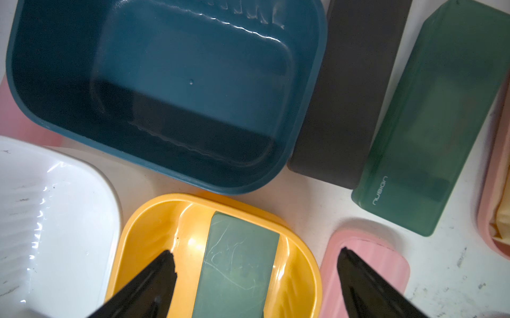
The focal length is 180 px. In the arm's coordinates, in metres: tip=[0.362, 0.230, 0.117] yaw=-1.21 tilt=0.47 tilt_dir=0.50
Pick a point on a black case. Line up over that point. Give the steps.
Black case: pixel (351, 96)
Spot straight below the gripper: (260, 228)
Error right in the picture ~ 0.081 m
Error up in the picture ~ 0.105 m
Picture right, in the arm's axes = (cos(yaw), sin(yaw)) = (cos(-1.21), sin(-1.21)) = (0.353, -0.936)
Picture up, in the arm's axes = (-sin(yaw), cos(yaw)) = (0.936, 0.353)
Move = error right * picture right + error up * picture up = 0.081 * (0.353, -0.936) + 0.105 * (0.936, 0.353) = (0.127, -0.039) m
Target = tip + move = (0.362, 0.230) + (0.127, -0.039) = (0.489, 0.191) m
Length of the move = sqrt(0.127**2 + (-0.039)**2) = 0.133 m
Lined up to begin with (within 0.02 m)? 0.133 >= 0.02, so no
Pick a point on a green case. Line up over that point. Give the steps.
Green case: pixel (430, 124)
Spot straight below the gripper: (260, 228)
Error right in the picture ~ 0.154 m
Error up in the picture ~ 0.081 m
Picture right, in the arm's axes = (cos(yaw), sin(yaw)) = (cos(-1.21), sin(-1.21)) = (0.353, -0.936)
Picture up, in the arm's axes = (-sin(yaw), cos(yaw)) = (0.936, 0.353)
Move = error right * picture right + error up * picture up = 0.154 * (0.353, -0.936) + 0.081 * (0.936, 0.353) = (0.130, -0.116) m
Target = tip + move = (0.362, 0.230) + (0.130, -0.116) = (0.492, 0.114) m
Length of the move = sqrt(0.130**2 + (-0.116)**2) = 0.174 m
Lined up to begin with (within 0.02 m)? 0.174 >= 0.02, so no
